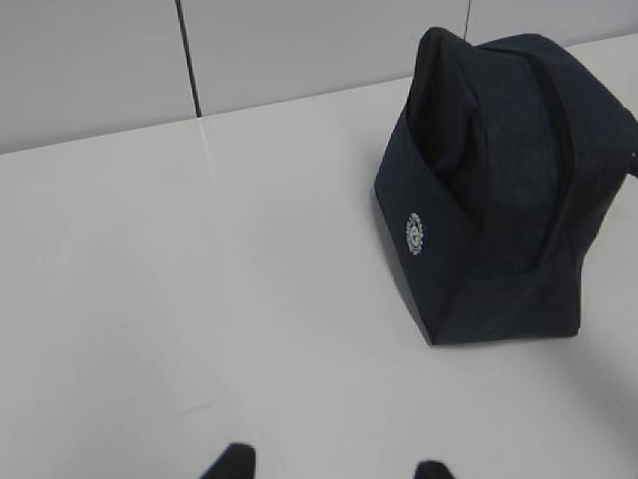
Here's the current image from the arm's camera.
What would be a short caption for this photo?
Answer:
Dark fabric item on white table
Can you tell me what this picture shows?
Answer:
A dark fabric item, resembling a bag or hood, stands on a white table, with the tips of a gripper at the bottom edge.
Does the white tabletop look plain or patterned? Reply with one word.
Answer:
Plain
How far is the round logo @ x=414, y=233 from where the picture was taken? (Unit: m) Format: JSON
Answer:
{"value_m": 0.398}
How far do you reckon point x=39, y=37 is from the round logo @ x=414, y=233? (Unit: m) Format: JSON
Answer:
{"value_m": 0.375}
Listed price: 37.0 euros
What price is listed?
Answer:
37.0 euros
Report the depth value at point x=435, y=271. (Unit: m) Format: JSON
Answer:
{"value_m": 0.373}
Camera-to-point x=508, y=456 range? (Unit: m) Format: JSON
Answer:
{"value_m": 0.344}
